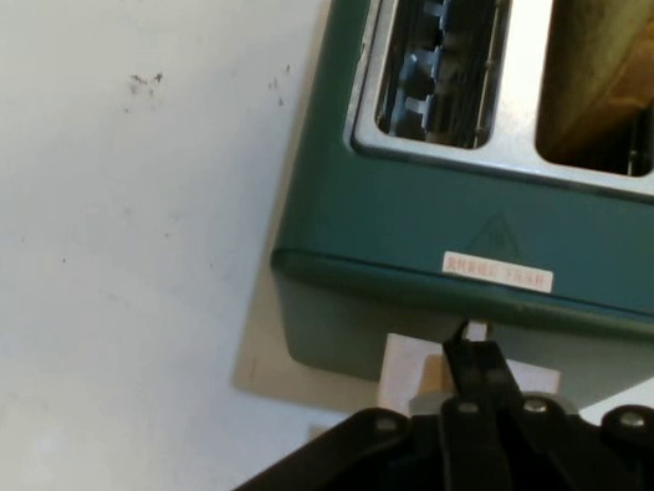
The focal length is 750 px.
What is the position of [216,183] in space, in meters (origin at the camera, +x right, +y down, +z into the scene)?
(-0.056, -0.032, 0.387)

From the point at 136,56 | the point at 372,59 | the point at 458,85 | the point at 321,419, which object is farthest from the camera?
the point at 136,56

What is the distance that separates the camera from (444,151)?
0.22m

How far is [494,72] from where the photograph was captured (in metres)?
0.23

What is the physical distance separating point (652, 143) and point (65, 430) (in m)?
0.27

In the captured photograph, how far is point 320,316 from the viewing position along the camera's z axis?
0.24 metres

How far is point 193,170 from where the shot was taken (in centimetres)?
38.9

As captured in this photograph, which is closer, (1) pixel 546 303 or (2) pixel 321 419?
(1) pixel 546 303

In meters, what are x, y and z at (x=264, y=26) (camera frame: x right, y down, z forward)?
(-0.034, -0.121, 0.417)

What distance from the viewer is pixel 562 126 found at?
25.1 centimetres

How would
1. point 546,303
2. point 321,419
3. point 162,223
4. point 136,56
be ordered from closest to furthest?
point 546,303
point 321,419
point 162,223
point 136,56

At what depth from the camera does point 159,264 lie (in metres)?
0.37

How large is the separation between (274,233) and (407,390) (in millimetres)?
178

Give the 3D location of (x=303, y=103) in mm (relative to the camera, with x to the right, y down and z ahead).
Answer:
(-12, -76, 401)

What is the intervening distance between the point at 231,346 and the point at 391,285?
16.8 cm

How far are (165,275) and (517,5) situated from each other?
0.21 metres

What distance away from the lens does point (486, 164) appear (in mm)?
215

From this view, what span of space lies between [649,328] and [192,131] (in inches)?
10.39

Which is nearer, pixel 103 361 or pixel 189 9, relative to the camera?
pixel 103 361

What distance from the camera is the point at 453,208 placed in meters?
0.21

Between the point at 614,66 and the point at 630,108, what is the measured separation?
17 mm

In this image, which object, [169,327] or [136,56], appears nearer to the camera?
[169,327]

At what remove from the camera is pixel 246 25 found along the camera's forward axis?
1.369 feet
